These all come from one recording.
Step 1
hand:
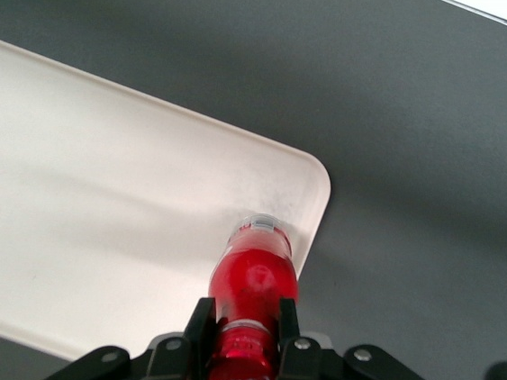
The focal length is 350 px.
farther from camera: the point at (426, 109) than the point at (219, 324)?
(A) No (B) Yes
(B) Yes
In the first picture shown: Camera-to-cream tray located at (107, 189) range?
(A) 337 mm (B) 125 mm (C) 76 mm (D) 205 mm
(A) 337 mm
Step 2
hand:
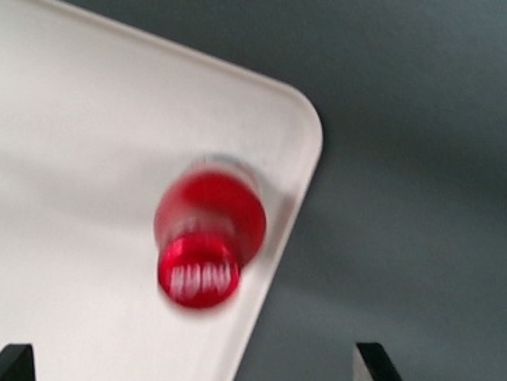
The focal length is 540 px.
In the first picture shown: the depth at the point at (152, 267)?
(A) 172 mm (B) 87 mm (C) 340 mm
(C) 340 mm
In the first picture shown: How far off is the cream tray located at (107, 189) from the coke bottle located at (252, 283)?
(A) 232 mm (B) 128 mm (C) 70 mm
(A) 232 mm
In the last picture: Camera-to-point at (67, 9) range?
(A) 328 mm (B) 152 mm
(A) 328 mm
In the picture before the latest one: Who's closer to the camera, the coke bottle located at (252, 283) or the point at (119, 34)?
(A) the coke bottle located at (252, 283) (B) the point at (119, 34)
(A) the coke bottle located at (252, 283)
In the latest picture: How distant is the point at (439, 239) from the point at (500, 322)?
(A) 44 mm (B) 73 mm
(B) 73 mm
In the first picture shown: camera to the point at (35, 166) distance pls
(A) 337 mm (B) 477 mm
(A) 337 mm
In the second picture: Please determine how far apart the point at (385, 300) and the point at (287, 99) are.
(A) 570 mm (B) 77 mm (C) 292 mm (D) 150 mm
(D) 150 mm
